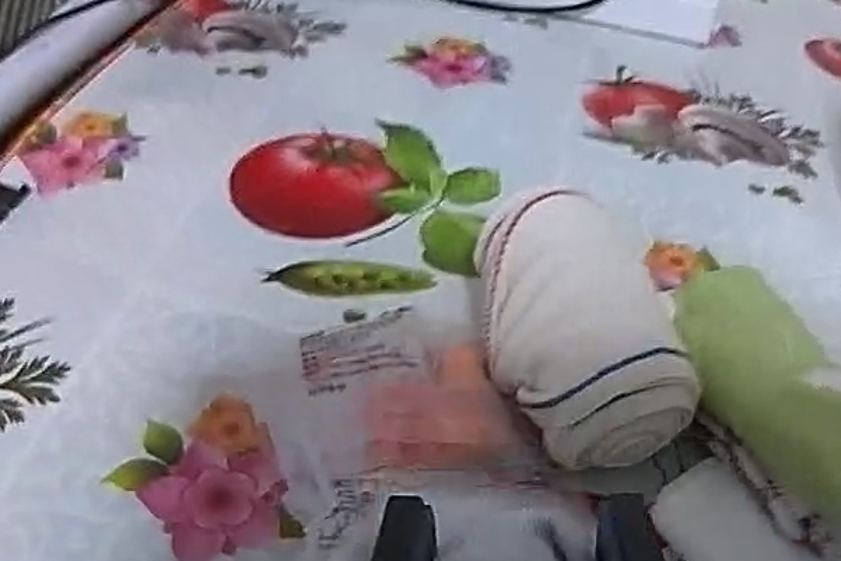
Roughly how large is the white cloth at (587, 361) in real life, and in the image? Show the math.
True size ≈ 8.1 cm
Edge pixels: (514, 199), (634, 463)
Size in the image = √((634 − 514)² + (463 − 199)²) = 290 px
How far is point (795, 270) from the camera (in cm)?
32.4
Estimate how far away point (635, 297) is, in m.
0.23
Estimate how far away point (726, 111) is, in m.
0.41
